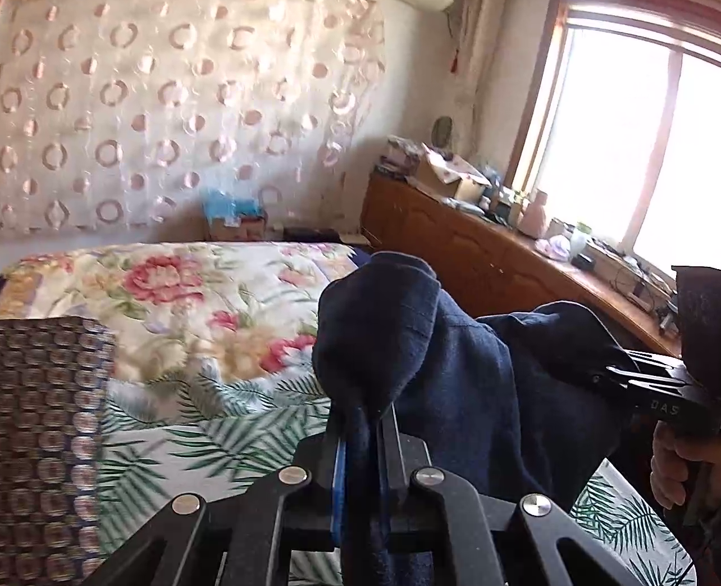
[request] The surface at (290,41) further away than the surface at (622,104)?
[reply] Yep
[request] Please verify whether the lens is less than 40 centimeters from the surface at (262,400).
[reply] Nope
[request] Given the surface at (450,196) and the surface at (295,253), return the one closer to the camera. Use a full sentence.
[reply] Of the surface at (450,196) and the surface at (295,253), the camera is closer to the surface at (295,253).
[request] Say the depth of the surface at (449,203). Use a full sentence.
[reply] The depth of the surface at (449,203) is 159 centimeters.
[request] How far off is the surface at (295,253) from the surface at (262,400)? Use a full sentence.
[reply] The actual distance between the surface at (262,400) and the surface at (295,253) is close to 77 centimeters.
